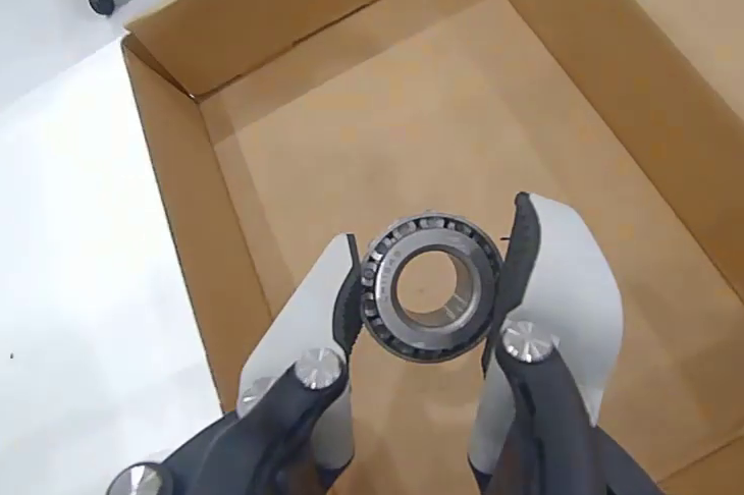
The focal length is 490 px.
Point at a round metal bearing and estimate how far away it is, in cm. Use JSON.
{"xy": [442, 333], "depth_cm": 11.8}
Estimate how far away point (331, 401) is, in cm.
8.5
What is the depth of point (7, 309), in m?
0.30
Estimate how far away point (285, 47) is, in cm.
30.4
